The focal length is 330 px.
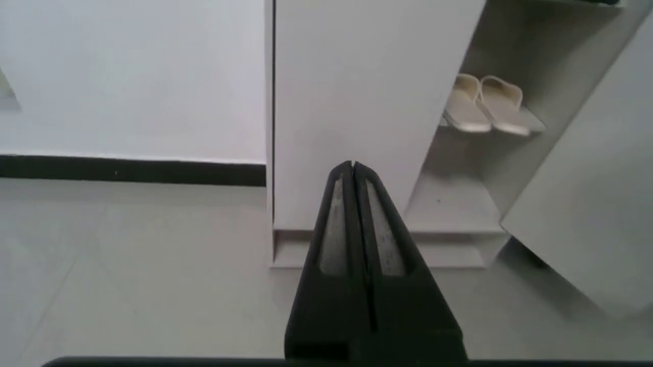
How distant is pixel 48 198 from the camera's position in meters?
0.770

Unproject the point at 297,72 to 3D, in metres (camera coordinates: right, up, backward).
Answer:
(-0.034, 0.136, -0.395)

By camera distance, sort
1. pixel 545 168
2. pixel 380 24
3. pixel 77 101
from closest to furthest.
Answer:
pixel 380 24 → pixel 545 168 → pixel 77 101

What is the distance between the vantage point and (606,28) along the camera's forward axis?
0.470 metres

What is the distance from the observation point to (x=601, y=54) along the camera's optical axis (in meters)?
0.476

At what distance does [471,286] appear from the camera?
0.721 m

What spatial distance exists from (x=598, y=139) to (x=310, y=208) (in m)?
0.440

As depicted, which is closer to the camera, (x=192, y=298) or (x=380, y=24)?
(x=380, y=24)

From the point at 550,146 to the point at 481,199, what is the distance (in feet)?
0.632

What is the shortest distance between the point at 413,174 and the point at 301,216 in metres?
0.198

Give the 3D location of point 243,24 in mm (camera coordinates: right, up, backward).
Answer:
(-151, 297, -607)

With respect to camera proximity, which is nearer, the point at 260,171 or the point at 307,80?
the point at 307,80

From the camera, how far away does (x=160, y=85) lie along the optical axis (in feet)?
2.215

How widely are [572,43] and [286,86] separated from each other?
46.8 cm

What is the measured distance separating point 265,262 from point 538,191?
53.5 centimetres

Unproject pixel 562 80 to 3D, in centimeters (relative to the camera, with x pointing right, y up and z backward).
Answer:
(38.7, 17.7, -54.4)

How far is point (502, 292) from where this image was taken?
2.366 ft

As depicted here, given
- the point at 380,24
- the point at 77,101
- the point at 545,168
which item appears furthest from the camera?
the point at 77,101

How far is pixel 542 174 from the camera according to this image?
565mm

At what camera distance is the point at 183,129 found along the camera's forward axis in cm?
74.8

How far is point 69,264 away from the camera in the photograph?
26.04 inches

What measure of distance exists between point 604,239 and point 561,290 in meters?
0.292

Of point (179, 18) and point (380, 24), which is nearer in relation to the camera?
point (380, 24)
